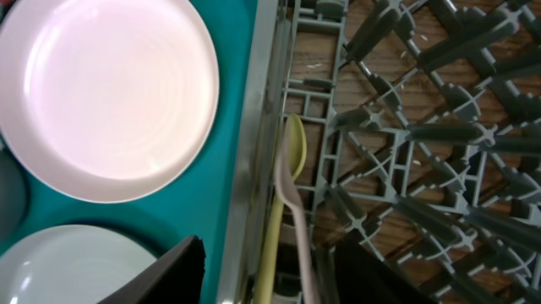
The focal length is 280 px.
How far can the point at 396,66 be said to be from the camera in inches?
8.22

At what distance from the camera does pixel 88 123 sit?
234 millimetres

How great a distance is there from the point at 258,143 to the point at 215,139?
0.341ft

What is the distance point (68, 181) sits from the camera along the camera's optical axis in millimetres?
230

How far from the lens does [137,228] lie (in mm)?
238

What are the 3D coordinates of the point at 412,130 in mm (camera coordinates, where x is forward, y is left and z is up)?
(205, -108, 15)

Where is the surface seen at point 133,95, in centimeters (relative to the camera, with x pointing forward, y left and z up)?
(23.0, 11.3, 4.6)

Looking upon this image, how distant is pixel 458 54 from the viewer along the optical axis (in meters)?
0.199

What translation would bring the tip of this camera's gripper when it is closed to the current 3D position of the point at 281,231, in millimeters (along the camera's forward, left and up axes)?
(128, -11, -31)

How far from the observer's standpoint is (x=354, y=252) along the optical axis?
0.078 m

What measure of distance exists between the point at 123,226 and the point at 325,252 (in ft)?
0.571

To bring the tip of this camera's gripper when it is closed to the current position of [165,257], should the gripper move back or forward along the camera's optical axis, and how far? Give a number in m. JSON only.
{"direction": "back", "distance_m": 0.020}

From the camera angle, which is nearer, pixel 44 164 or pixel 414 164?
pixel 414 164

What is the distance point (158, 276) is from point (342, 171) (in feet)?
0.566

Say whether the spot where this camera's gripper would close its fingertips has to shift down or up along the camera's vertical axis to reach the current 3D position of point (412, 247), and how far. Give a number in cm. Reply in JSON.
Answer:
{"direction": "down", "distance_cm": 4.2}

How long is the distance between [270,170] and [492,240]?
17.9cm

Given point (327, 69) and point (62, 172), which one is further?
point (62, 172)

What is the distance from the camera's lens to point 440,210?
207mm

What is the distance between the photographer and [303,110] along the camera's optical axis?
8.30 inches

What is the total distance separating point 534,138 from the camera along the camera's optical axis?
19.6 cm

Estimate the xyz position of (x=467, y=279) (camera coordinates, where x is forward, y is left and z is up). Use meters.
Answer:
(0.211, -0.154, -0.101)

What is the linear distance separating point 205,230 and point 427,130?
0.193m

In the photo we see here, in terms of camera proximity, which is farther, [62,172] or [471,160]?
[62,172]

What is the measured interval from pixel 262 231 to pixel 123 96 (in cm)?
16.2

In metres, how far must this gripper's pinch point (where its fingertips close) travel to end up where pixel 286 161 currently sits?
0.086
